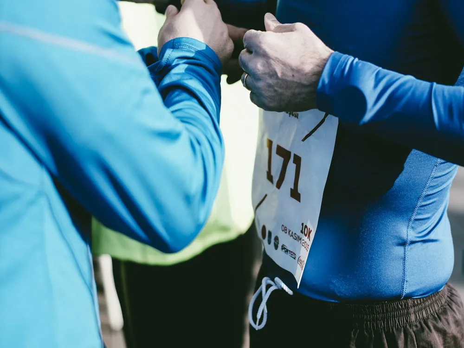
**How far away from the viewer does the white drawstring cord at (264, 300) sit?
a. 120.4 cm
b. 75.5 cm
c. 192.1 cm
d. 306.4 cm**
b

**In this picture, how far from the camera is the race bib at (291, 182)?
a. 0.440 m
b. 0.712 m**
b

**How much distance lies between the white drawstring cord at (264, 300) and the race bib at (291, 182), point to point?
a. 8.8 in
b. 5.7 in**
b

